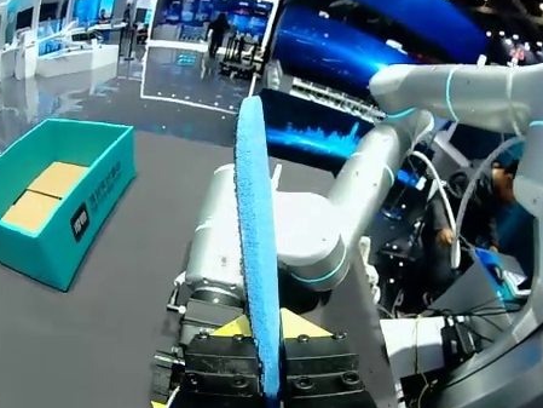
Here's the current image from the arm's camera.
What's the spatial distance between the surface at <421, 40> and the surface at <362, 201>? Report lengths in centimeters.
216.4

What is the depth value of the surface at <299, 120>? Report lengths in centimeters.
216.2

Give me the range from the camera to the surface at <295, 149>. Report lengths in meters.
2.278

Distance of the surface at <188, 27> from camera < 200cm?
No

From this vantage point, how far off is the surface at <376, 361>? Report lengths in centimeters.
38.5

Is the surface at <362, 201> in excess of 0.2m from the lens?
Yes

